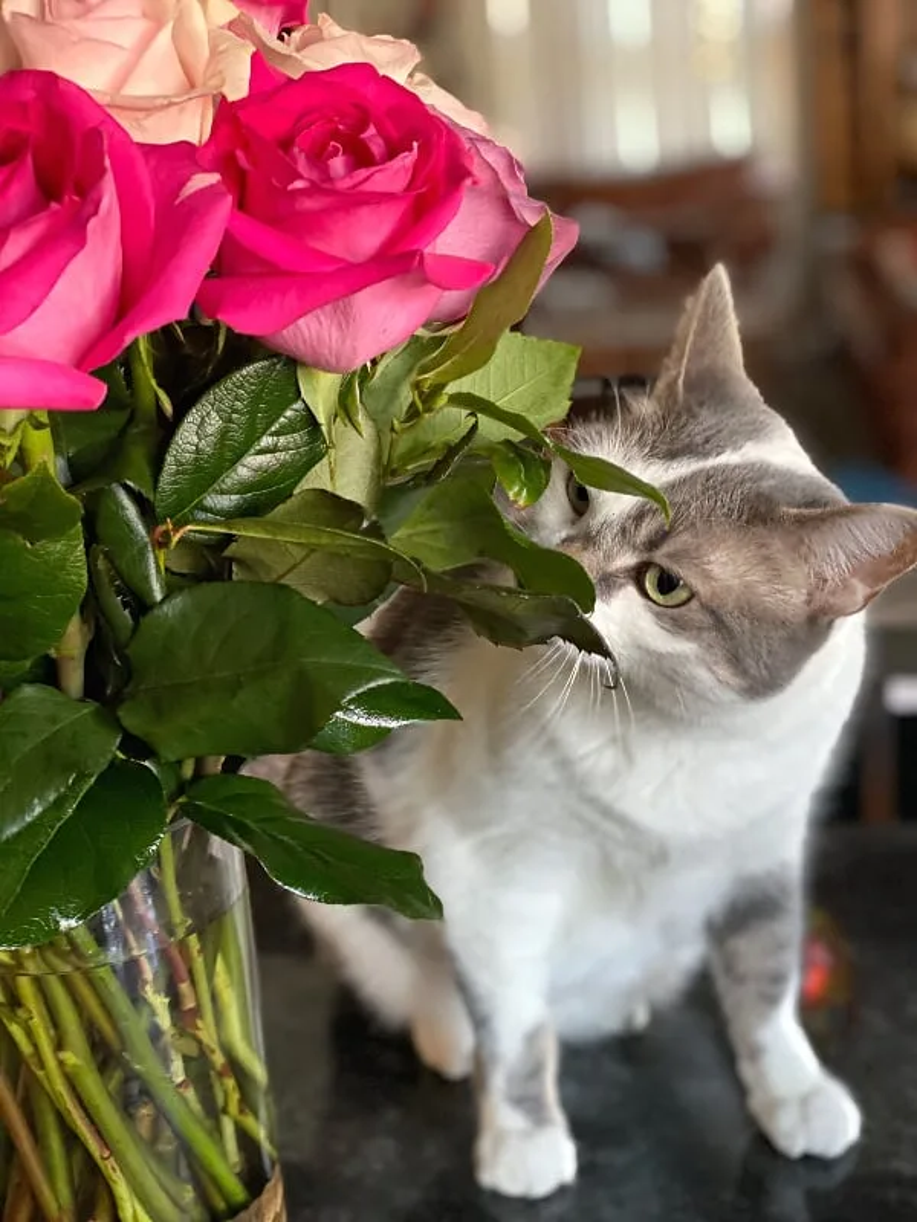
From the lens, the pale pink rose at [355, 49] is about 58.3cm away.
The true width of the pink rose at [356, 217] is 8.7cm.
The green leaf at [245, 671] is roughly 4.7cm across.
